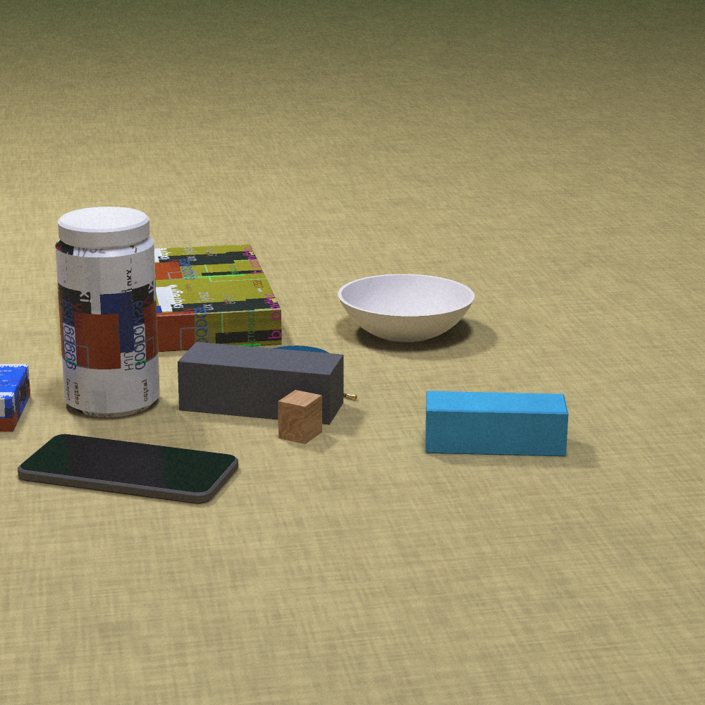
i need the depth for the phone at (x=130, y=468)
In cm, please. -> 106.3 cm
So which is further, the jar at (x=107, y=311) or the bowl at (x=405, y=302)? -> the bowl
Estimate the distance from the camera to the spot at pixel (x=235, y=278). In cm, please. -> 139.2 cm
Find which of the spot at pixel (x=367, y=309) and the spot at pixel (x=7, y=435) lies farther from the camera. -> the spot at pixel (x=367, y=309)
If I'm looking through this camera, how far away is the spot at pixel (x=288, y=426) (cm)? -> 112.7 cm
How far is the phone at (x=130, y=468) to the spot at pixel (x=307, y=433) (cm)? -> 13.6 cm
